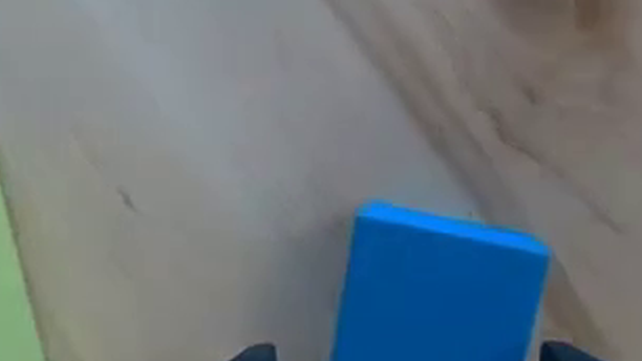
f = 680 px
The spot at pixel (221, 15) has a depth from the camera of 124 mm.
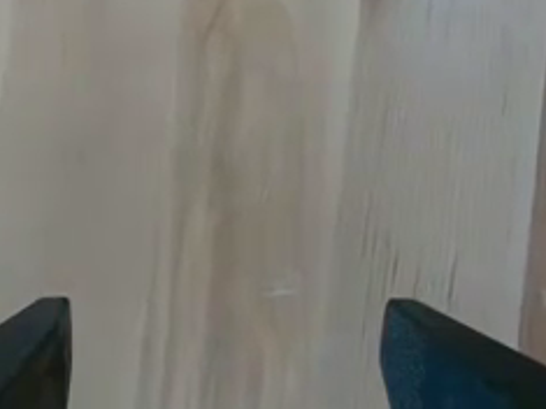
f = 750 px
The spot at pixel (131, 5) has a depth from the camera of 183 mm.
